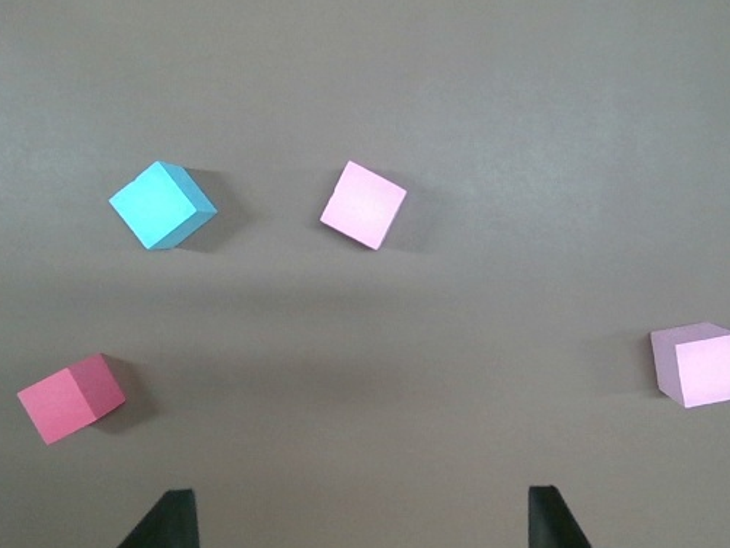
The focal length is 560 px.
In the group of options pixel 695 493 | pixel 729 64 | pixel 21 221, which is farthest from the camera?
pixel 21 221

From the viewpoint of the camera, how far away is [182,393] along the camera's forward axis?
61.3 cm

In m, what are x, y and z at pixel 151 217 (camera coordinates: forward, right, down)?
(0.534, -0.196, -0.052)

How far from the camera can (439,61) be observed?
552 mm

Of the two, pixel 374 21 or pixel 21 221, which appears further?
pixel 21 221

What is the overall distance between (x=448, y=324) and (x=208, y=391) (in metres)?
0.266

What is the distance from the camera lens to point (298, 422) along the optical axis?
602mm

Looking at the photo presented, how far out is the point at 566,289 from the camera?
1.834 ft

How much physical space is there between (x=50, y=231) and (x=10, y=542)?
1.175 feet

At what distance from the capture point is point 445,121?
55.7 cm

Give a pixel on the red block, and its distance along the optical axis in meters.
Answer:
(71, 399), 0.556 meters

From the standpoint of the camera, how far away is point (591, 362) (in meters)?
0.563

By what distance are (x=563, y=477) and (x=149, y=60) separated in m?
0.606

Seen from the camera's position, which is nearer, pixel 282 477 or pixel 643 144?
pixel 643 144

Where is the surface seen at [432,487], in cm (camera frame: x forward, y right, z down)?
(59.4, 7.3, 23.0)

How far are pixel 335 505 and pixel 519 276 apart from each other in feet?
1.034

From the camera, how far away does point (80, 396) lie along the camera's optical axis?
1.819 feet

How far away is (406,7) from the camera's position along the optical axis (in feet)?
1.805
